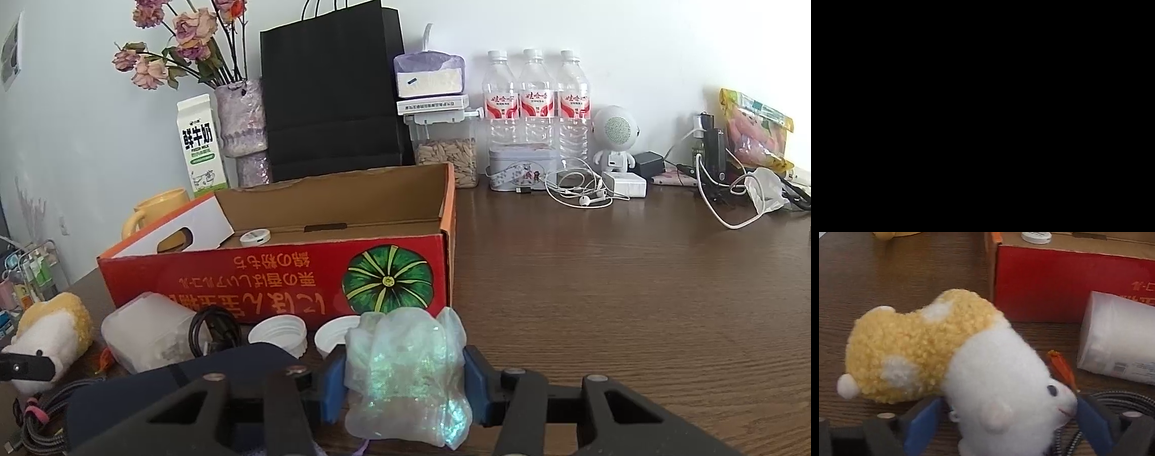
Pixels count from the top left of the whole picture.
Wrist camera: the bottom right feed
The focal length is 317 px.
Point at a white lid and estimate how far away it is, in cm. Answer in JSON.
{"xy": [1036, 235], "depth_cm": 41.2}
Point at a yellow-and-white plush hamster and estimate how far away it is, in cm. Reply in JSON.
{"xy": [948, 361], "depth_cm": 15.2}
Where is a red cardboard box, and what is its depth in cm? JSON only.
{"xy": [1117, 276], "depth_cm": 24.6}
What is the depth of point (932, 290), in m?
0.301
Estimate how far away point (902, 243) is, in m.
0.385
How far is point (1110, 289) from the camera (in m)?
0.254
